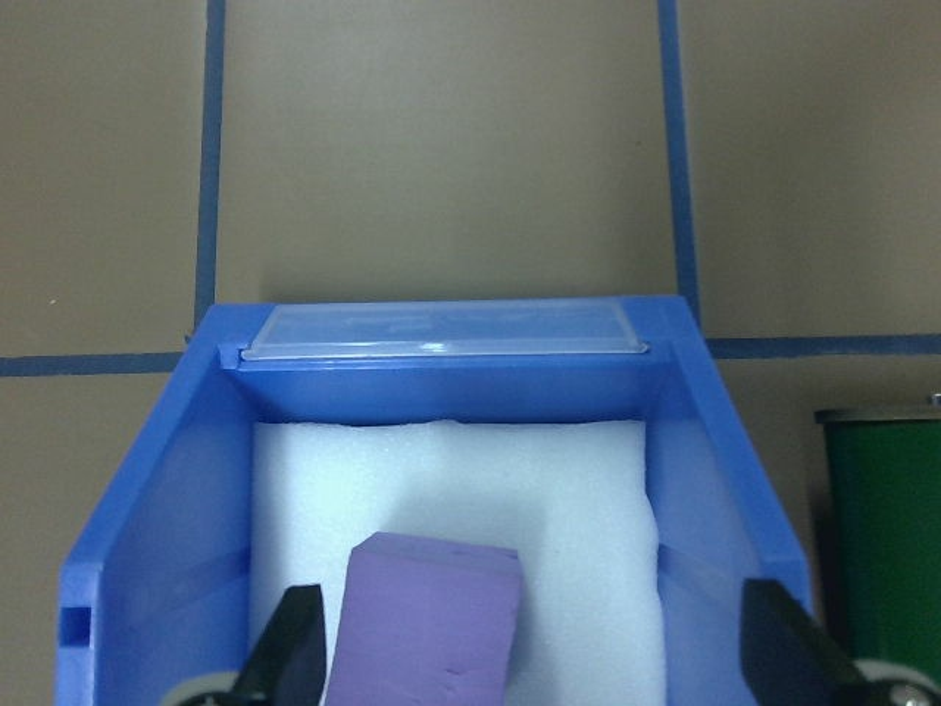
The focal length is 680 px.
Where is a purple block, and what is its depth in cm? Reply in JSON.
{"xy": [427, 618], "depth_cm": 22.4}
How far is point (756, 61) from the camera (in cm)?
35.1
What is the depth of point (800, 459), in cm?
31.9
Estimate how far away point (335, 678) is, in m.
0.22
